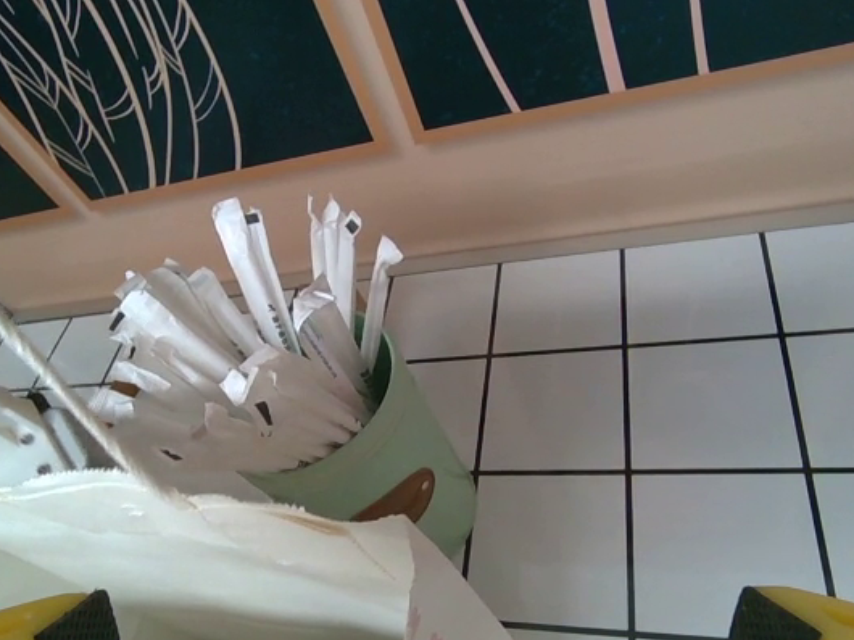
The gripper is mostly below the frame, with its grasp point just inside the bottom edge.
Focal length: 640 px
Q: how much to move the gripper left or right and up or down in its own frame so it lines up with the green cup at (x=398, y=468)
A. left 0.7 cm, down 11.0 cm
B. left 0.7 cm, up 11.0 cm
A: A. left 0.7 cm, down 11.0 cm
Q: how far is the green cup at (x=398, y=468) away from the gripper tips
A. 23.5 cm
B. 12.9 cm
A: A. 23.5 cm
